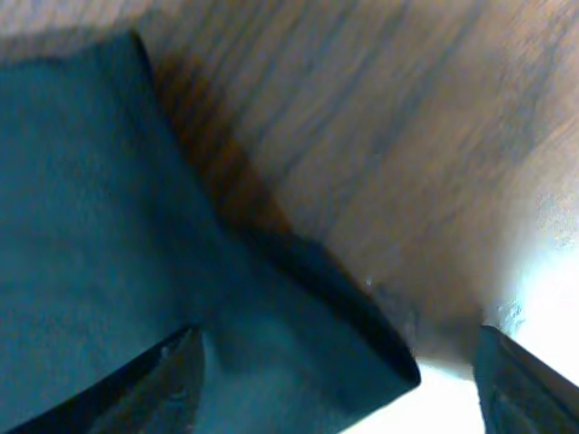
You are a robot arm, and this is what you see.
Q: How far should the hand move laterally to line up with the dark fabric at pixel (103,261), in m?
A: Left 0.064 m.
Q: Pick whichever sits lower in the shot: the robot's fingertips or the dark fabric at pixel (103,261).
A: The robot's fingertips.
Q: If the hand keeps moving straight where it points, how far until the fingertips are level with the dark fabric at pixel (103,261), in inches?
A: 0.7 in.
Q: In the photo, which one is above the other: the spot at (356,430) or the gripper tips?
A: The gripper tips.
